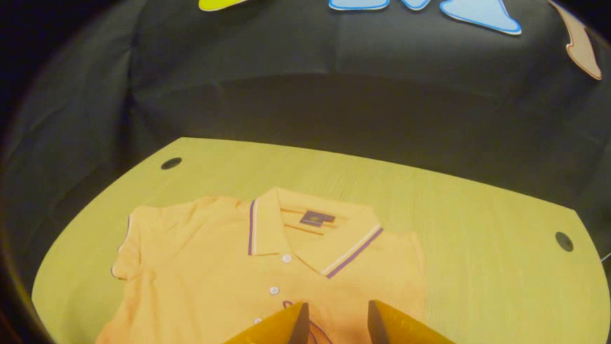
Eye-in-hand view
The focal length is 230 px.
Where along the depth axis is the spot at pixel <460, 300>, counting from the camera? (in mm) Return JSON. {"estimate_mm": 153}
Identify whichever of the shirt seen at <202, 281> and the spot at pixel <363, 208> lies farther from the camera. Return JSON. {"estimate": "spot at pixel <363, 208>"}
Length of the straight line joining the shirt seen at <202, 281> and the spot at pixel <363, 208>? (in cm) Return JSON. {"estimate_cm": 22.0}
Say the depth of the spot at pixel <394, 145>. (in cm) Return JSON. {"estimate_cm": 40.2}
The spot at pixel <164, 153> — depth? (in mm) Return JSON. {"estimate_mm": 520}
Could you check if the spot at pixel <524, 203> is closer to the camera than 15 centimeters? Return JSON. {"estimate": false}
